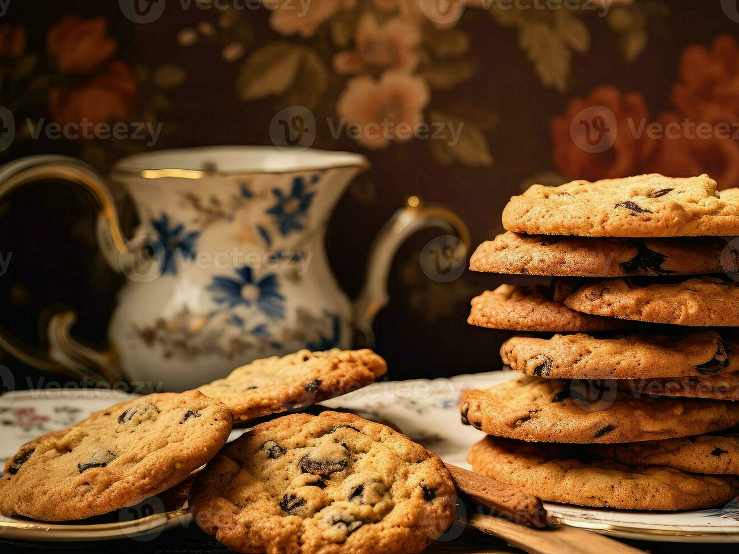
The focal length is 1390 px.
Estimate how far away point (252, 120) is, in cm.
50.5
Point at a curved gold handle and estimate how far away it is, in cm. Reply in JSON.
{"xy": [60, 323], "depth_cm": 45.3}
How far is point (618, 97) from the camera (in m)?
0.510
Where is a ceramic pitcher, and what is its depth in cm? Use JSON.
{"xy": [206, 262], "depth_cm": 44.7}
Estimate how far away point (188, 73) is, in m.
0.498
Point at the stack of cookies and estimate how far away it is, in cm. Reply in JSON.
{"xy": [639, 347], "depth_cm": 35.5}
